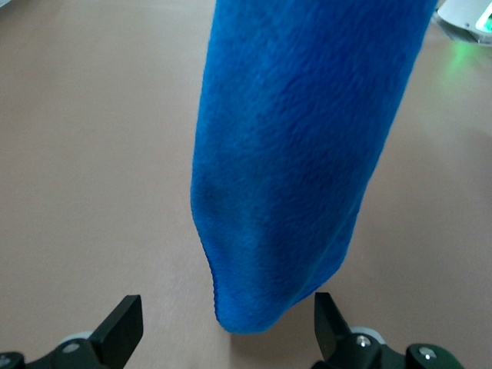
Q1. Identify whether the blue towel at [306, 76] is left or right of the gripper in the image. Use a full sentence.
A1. To bring the tool in line with the blue towel, nudge it right.

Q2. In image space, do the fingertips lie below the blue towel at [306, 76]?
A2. Yes.

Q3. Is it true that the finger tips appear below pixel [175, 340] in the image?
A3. No.

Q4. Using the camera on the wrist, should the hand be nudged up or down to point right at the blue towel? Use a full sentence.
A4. To face the blue towel head-on, the arm should shift in its camera frame up.

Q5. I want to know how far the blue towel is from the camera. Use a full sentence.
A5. The depth at the blue towel is 3.4 inches.

